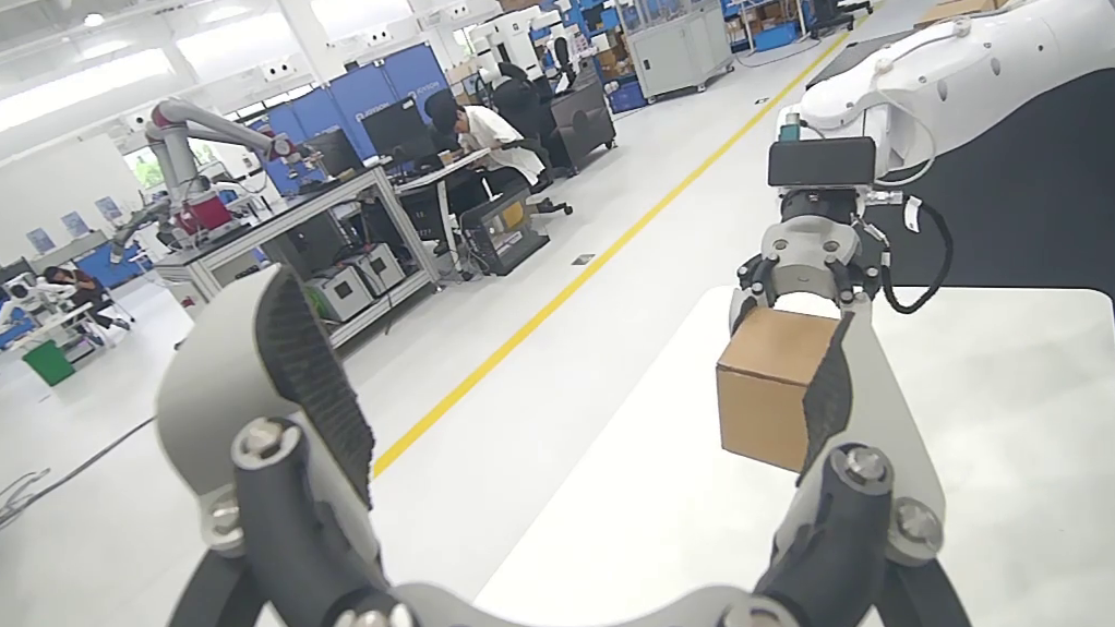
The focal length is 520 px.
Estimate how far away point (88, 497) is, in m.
2.826
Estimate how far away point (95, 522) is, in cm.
255.3
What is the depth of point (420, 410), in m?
2.315
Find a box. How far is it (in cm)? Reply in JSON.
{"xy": [771, 357], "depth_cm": 35.0}
